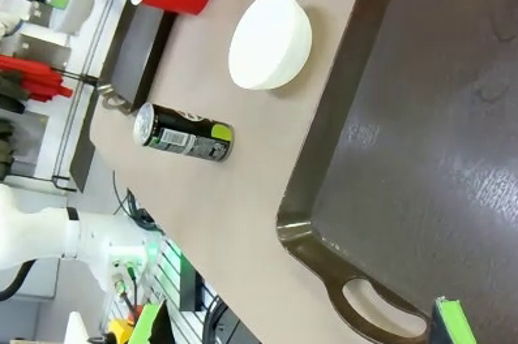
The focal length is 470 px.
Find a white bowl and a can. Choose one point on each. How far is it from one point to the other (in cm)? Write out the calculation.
White bowl: at (272, 37), depth ~ 47.8 cm
Can: at (162, 128), depth ~ 52.4 cm
Offset in the image plane ~ 15.6 cm
Depth offset = 52.4 - 47.8 = 4.6 cm
Distance = sqrt(offset in the image plane**2 + depth offset**2) = sqrt(15.6**2 + 4.6**2) = 16.3 cm
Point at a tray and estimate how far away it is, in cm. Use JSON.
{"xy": [466, 166], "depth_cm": 33.9}
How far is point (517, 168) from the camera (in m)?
0.306
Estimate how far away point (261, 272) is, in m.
0.501
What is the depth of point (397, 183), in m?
0.386
